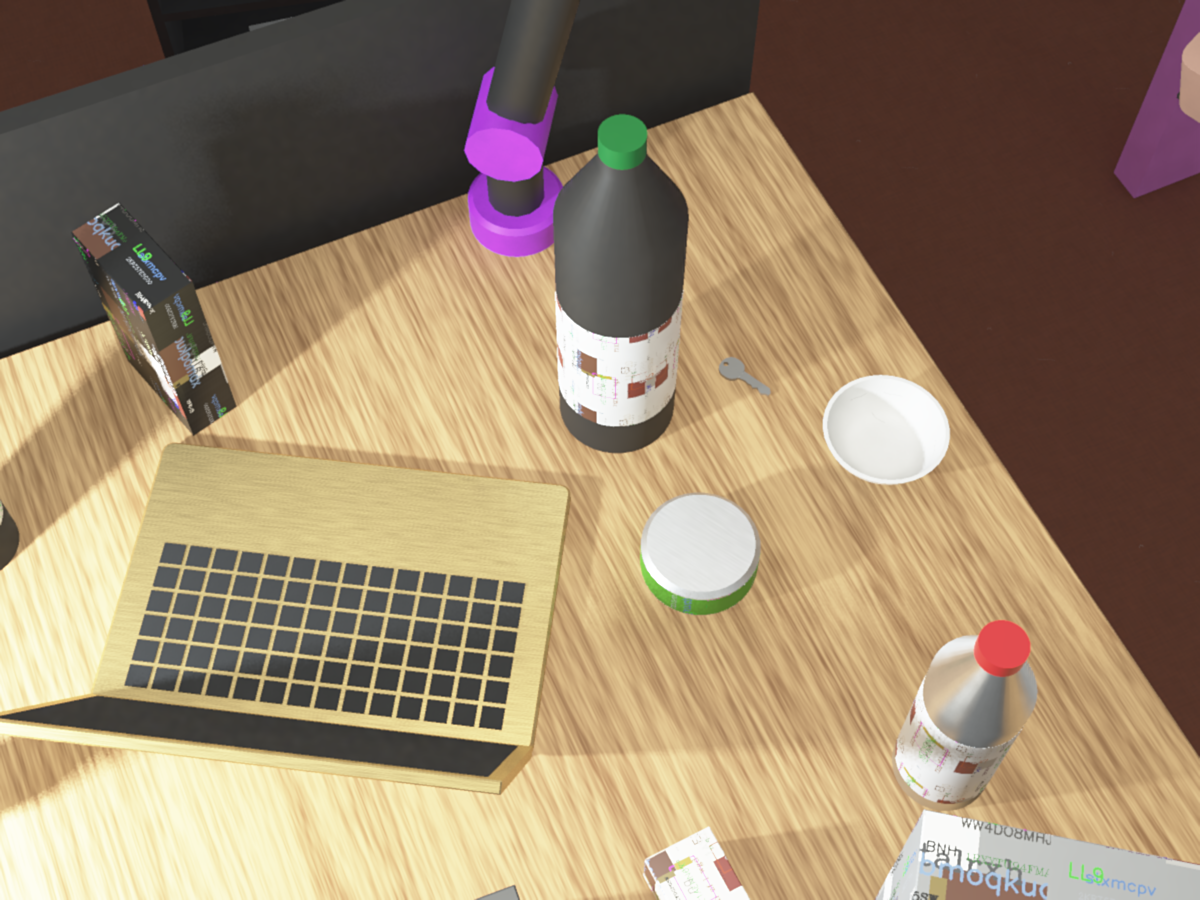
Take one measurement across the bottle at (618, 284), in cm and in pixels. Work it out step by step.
Physical size ≈ 8.5 cm
Edge pixels: (555, 284), (683, 284)
Size in the image = 683 - 555 = 128 px
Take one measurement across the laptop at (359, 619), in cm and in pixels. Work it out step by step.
Physical size ≈ 30.8 cm
Edge pixels: (121, 590), (549, 642)
Size in the image = sqrt((549 - 121)^2 + (642 - 590)^2) = 431 px
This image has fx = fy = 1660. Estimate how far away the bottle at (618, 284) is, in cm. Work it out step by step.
Depth = focal length * physical size / size in the image = 1660 * 8.5 / 128 = 110.2 cm
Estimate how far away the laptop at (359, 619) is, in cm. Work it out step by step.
Depth = focal length * physical size / size in the image = 1660 * 30.8 / 431 = 118.6 cm
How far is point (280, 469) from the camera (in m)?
1.23
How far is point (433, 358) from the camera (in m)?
1.29
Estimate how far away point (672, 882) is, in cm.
104.9
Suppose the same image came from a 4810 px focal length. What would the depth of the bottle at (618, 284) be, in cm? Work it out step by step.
Depth = focal length * physical size / size in the image = 4810 * 8.5 / 128 = 319.4 cm
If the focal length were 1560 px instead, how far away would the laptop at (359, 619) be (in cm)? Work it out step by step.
Depth = focal length * physical size / size in the image = 1560 * 30.8 / 431 = 111.5 cm
